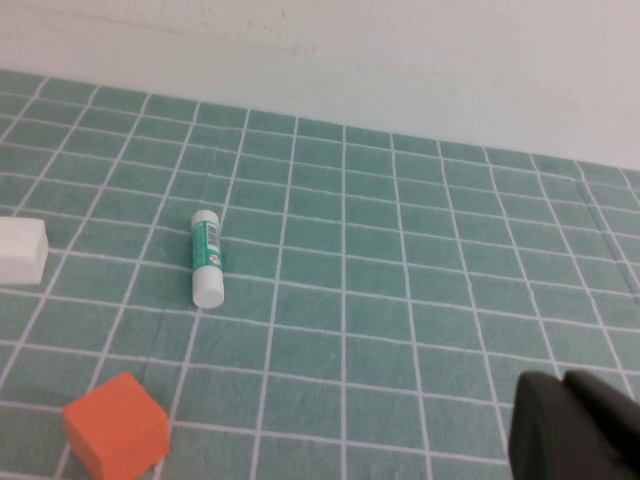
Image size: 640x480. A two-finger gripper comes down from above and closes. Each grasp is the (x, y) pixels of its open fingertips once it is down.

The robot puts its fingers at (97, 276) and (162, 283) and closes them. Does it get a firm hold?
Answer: No

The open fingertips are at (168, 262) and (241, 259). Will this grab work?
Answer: Yes

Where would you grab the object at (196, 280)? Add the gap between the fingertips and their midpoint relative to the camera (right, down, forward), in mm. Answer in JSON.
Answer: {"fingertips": [[175, 262], [233, 263]], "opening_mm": 41, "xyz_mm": [-78, 10, 439]}

